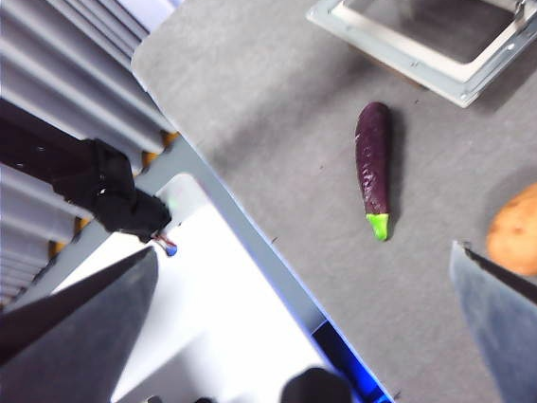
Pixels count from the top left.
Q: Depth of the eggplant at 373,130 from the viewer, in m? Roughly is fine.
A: 0.49 m
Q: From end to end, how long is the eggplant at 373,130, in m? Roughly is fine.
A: 0.15 m
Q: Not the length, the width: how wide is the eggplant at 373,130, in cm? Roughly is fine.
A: 3 cm
